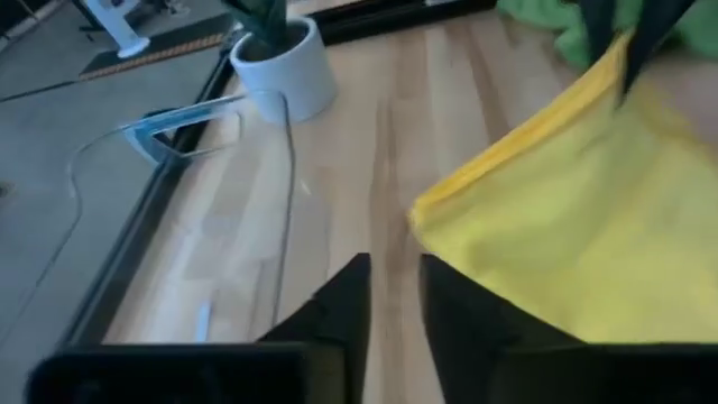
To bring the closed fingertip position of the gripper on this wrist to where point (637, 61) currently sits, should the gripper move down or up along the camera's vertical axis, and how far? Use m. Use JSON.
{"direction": "up", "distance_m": 0.085}

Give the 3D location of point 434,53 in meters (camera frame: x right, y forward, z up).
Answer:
(0.083, 0.414, 0.174)

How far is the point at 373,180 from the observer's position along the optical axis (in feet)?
1.037

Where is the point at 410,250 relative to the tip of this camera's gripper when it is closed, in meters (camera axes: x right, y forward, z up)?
(0.025, 0.154, -0.014)

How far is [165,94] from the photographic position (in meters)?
2.546

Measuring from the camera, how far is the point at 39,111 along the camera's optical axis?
2944 millimetres

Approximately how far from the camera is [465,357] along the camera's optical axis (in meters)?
0.068

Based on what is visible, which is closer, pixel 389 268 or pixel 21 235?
pixel 389 268

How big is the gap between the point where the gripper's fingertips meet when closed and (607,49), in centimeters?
15.5

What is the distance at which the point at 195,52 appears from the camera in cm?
285.3

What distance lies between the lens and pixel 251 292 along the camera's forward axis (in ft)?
0.907

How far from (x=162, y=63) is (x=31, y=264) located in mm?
1809

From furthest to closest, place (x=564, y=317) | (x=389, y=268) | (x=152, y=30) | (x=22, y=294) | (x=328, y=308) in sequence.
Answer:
1. (x=152, y=30)
2. (x=22, y=294)
3. (x=389, y=268)
4. (x=564, y=317)
5. (x=328, y=308)

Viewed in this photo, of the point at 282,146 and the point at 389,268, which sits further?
the point at 282,146

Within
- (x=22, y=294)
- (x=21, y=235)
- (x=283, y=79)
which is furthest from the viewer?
(x=21, y=235)

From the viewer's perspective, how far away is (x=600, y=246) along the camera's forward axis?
230mm

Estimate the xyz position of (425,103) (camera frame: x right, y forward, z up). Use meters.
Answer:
(0.063, 0.361, 0.101)

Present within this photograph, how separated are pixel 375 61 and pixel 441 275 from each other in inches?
15.55

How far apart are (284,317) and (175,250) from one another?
136 millimetres

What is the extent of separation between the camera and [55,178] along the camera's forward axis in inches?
88.10

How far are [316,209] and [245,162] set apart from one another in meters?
0.118

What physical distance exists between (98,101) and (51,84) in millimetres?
840

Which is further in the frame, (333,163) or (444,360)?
(333,163)

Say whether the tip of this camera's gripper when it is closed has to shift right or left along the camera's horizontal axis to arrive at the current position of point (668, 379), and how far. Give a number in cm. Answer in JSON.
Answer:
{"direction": "right", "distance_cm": 2.0}

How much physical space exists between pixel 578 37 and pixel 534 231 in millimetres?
207

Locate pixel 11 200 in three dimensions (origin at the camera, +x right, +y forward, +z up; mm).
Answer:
(-2153, 2211, 31)

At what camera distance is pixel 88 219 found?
1848 millimetres
